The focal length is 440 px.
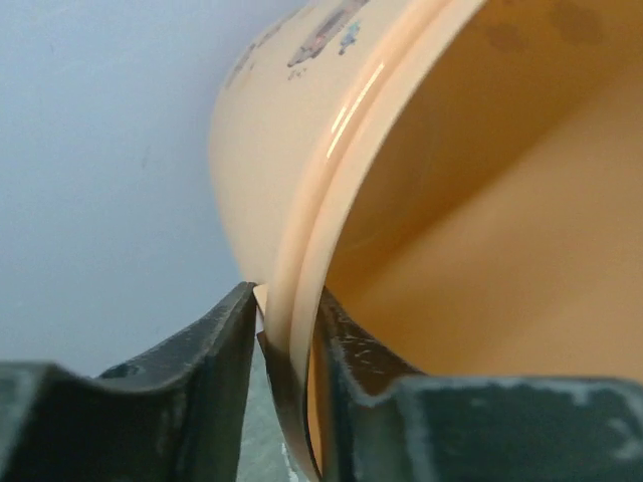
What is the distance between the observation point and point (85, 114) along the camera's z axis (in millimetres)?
300

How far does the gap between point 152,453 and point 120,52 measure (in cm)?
30.2

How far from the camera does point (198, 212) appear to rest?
0.38m

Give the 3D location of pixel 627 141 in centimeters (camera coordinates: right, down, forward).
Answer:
(16.1, -5.3, 23.5)

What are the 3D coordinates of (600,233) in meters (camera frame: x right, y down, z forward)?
(0.155, -0.004, 0.246)

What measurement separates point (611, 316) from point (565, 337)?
0.084ft

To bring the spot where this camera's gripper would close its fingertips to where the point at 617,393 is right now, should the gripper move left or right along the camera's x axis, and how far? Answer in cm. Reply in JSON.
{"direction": "right", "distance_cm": 3.7}

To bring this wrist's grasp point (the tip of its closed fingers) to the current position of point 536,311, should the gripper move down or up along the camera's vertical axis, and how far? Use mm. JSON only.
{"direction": "down", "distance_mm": 23}

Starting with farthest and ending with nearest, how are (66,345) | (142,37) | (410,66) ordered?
(66,345), (142,37), (410,66)

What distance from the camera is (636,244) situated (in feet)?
0.78

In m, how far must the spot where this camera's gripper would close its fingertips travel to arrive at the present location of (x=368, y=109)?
0.07

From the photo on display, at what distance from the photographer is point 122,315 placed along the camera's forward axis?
0.41 metres

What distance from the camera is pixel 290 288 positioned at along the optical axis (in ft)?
0.38

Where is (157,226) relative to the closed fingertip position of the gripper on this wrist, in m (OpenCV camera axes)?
(-0.130, -0.031, 0.223)

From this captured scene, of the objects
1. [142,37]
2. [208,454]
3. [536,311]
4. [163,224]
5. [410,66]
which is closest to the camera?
[208,454]

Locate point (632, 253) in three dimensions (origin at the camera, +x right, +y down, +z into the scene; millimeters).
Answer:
(167, 7, 239)

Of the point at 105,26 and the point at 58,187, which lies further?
the point at 58,187

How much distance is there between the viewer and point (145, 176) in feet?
1.12

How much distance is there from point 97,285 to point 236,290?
1.006ft

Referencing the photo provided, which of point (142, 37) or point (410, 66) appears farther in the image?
point (142, 37)

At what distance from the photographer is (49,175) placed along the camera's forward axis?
313 millimetres

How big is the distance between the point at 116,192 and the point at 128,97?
0.08 metres

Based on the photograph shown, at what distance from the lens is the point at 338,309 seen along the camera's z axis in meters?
0.12

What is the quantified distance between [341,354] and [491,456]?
5.7 centimetres

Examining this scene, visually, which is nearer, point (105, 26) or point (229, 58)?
point (105, 26)

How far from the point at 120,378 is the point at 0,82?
0.29 metres

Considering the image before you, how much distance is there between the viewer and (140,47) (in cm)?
28.9
